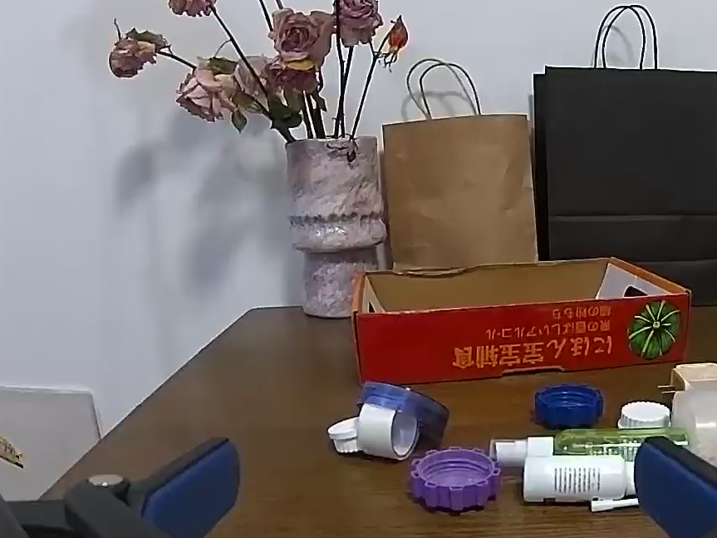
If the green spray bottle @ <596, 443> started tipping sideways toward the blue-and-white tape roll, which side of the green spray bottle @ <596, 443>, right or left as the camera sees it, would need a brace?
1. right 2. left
2.
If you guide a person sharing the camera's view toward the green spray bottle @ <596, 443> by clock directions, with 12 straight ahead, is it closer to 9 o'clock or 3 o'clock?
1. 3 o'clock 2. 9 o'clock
1.
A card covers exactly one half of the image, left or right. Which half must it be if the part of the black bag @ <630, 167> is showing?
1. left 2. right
1.
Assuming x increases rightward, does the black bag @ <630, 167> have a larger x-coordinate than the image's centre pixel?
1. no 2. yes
2.
